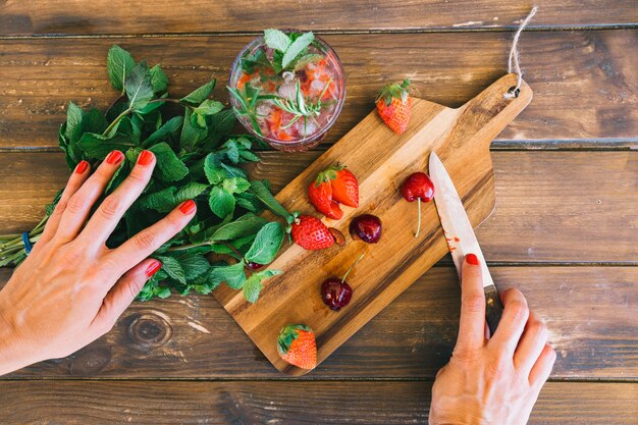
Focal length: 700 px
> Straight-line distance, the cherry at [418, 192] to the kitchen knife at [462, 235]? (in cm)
around 5.5 centimeters
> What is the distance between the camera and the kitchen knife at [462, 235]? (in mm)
around 591 millimeters
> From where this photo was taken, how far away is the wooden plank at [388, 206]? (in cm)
around 59.4 centimeters
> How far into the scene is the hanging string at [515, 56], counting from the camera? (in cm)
around 60.0 centimeters
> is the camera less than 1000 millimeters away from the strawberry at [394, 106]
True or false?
true
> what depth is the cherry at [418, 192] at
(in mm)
around 578 millimeters
